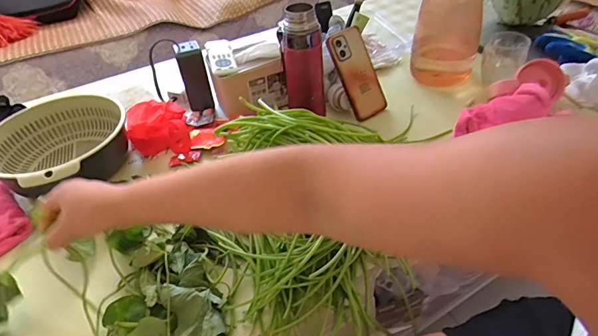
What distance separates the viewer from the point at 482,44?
914 millimetres

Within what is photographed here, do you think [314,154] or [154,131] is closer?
[314,154]

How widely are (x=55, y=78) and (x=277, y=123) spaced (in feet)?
3.46

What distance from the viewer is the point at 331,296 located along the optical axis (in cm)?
45.2

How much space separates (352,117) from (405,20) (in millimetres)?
519

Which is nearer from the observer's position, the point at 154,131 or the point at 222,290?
the point at 222,290

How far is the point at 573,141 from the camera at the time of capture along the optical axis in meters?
0.22

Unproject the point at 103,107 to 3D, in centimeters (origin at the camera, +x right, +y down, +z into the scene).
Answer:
(-36.1, -11.1, 71.3)

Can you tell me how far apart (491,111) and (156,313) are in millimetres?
580

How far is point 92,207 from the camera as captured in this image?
0.41 meters

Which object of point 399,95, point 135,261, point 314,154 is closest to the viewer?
point 314,154

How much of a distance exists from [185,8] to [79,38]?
0.40 meters

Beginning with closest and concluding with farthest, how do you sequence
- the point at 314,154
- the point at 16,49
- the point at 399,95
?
the point at 314,154
the point at 399,95
the point at 16,49

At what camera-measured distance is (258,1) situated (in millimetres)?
1487

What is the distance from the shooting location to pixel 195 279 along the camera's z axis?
45.9 cm

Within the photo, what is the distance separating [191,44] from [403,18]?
64.4 centimetres

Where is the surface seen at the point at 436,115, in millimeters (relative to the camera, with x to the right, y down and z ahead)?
(263, -101, 739)

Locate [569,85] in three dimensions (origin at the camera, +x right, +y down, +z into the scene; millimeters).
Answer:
(507, -154, 722)

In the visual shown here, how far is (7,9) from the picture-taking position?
1.42 metres

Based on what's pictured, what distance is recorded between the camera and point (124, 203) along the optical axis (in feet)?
1.31

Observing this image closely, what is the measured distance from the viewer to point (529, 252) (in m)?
0.23

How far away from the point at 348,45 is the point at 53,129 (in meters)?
0.55

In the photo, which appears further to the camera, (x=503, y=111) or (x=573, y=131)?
(x=503, y=111)
